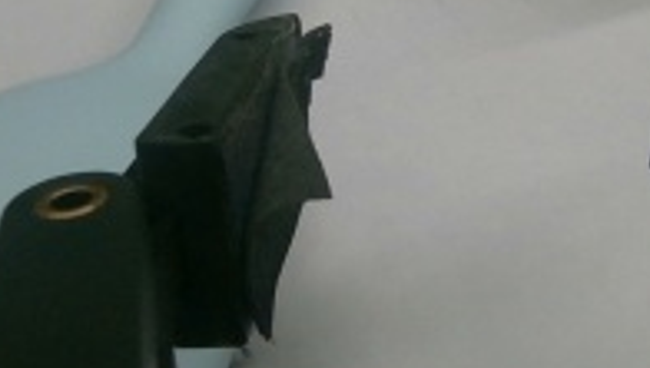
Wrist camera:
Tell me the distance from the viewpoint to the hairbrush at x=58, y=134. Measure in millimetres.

149 mm.

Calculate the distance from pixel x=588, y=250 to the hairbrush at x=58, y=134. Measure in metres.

Just about 0.13 m.

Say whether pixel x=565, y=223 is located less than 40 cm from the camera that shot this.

yes

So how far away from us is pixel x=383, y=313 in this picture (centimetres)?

Somewhere near 17 cm.

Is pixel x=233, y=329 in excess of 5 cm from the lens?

yes

